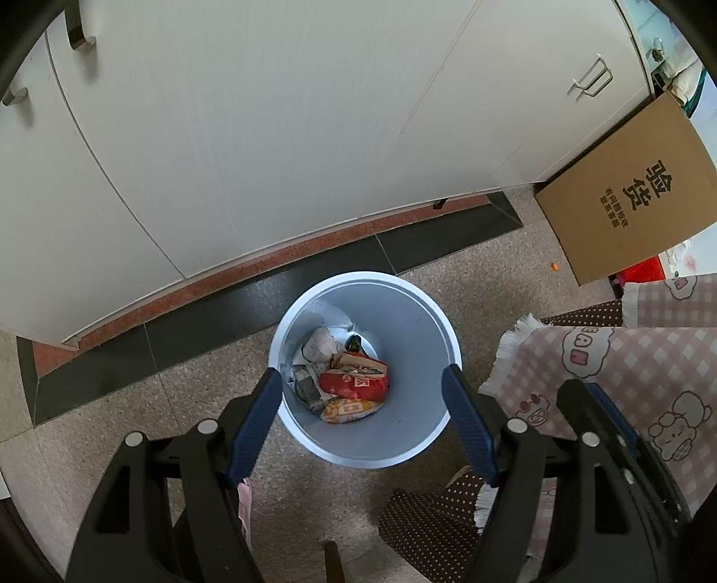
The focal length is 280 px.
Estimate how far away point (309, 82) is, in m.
0.203
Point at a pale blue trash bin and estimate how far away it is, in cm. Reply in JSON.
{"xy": [414, 341], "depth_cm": 43.0}
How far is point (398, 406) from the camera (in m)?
0.439
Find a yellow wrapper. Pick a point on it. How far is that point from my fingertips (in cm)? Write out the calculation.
Where the fingertips would meet: at (360, 371), depth: about 13.1 cm
Yellow wrapper: at (349, 411), depth: about 47.3 cm
Forward = object depth - fingertip depth = 47.3 - 13.1 = 34.2 cm
Right of the fingertips: about -2.0 cm
Down from the fingertips: about 16.8 cm
Total distance = sqrt(forward^2 + right^2 + down^2) = sqrt(34.2^2 + (-2.0)^2 + 16.8^2) = 38.2 cm
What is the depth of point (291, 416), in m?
0.278
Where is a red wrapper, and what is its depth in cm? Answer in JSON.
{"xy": [354, 385], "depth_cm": 48.4}
